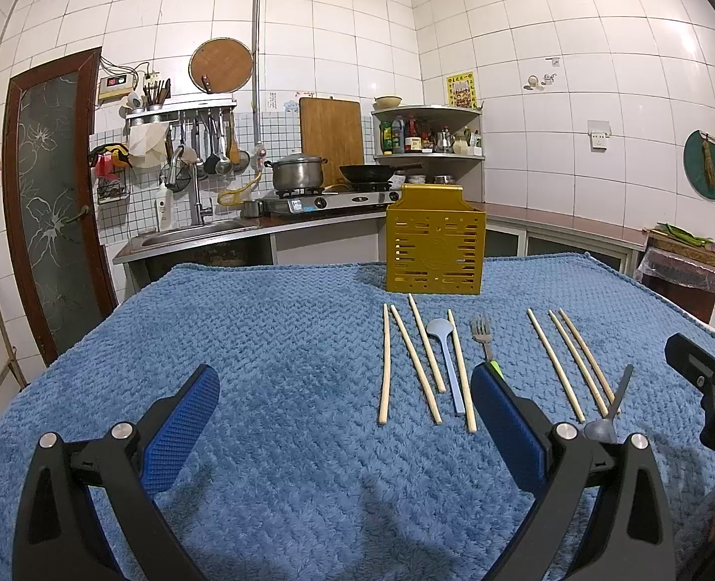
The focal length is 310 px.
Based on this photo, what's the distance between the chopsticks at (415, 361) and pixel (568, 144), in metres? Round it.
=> 1.76
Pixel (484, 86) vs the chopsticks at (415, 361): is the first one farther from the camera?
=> Yes.
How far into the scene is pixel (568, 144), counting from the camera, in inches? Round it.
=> 51
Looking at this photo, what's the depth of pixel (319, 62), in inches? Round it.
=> 60
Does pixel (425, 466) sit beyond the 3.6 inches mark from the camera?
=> Yes.
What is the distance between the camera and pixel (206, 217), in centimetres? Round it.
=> 141
